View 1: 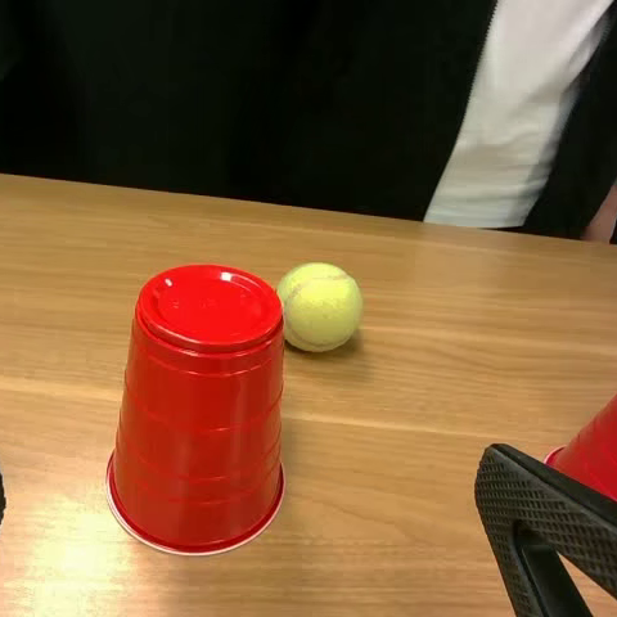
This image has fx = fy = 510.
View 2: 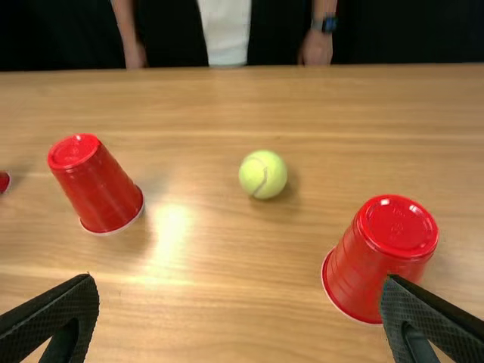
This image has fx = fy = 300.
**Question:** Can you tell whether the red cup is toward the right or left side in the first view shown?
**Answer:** left

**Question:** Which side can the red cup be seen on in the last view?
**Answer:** right

